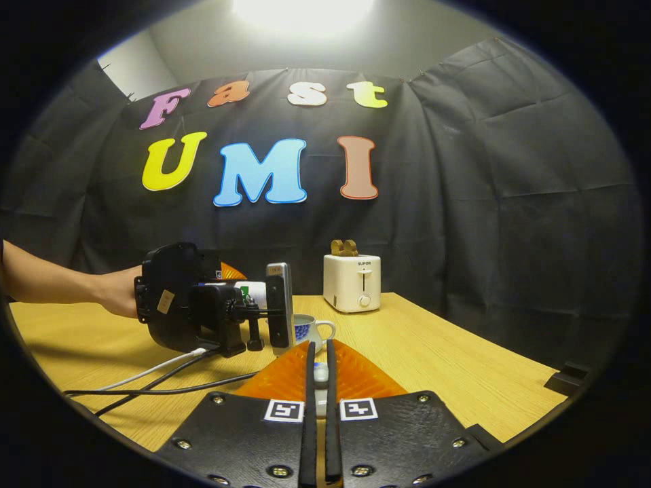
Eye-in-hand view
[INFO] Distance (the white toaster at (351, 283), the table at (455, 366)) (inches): 13.0
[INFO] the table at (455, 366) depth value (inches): 8.3
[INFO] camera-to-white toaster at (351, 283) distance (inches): 20.0
